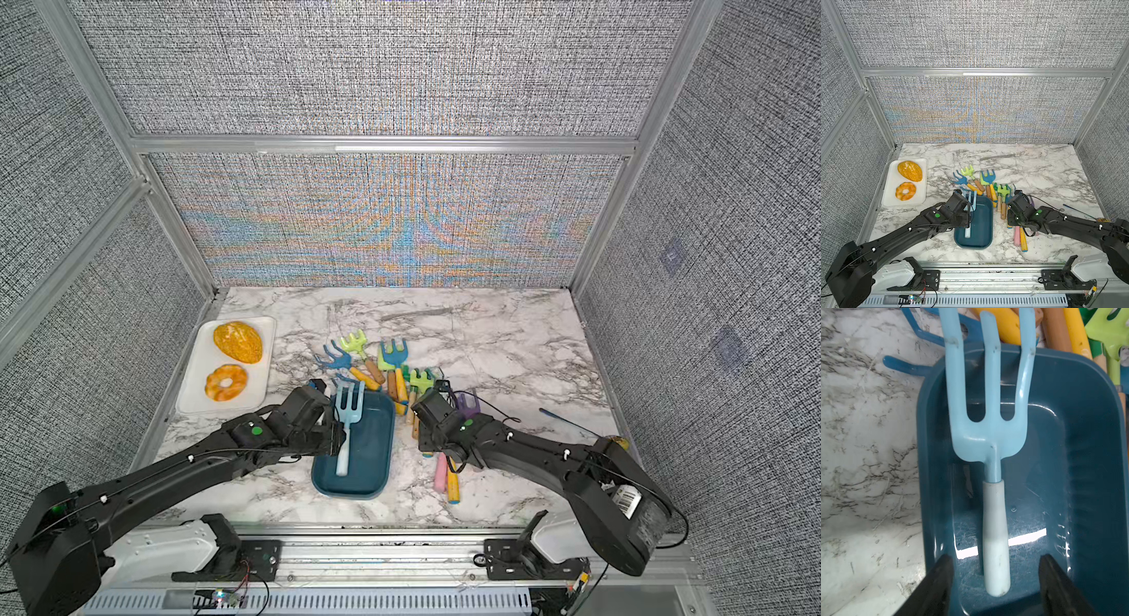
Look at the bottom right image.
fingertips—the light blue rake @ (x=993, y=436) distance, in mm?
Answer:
About 75 mm
